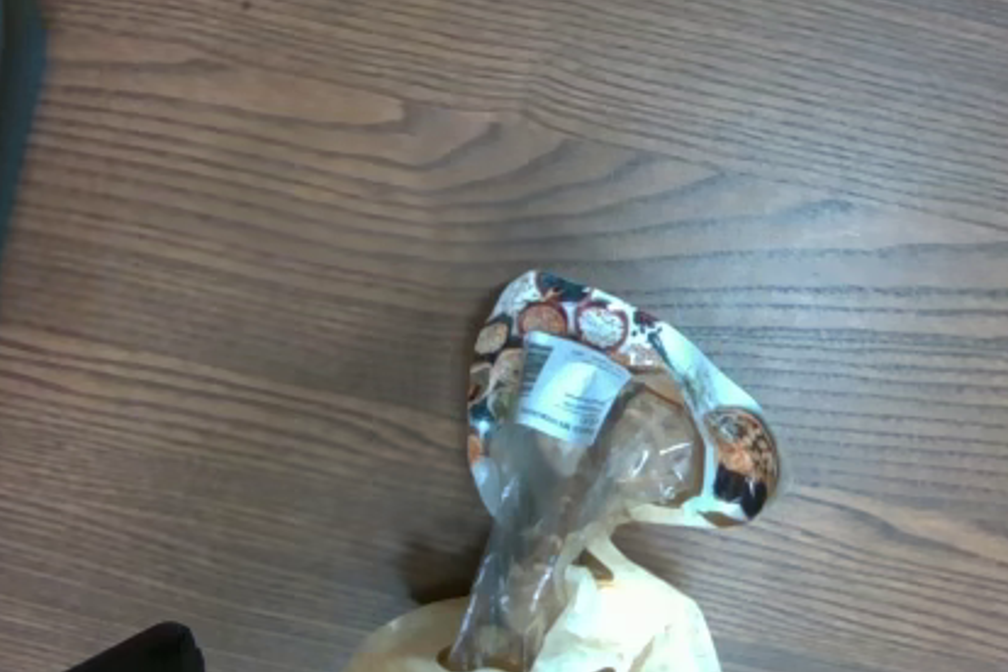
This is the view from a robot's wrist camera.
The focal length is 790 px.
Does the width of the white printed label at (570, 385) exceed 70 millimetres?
no
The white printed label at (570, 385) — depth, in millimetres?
290 millimetres
